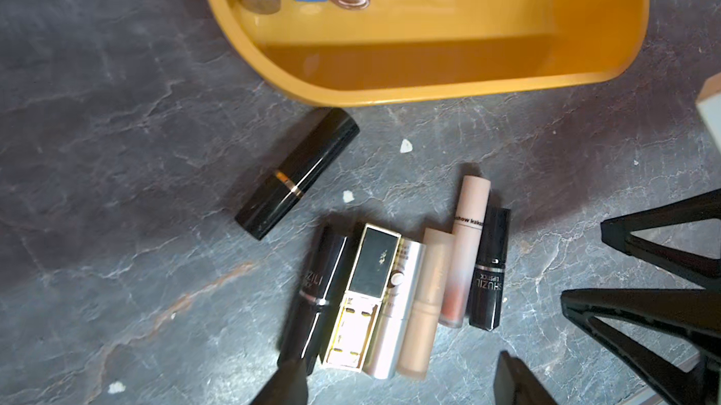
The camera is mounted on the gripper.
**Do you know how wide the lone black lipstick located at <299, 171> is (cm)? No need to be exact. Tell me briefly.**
Somewhere near 2 cm.

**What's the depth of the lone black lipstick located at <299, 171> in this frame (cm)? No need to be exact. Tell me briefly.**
Somewhere near 18 cm.

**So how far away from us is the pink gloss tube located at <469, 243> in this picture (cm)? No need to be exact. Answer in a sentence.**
It's 22 cm away.

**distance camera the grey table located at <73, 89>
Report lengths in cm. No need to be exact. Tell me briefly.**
Roughly 16 cm from the viewpoint.

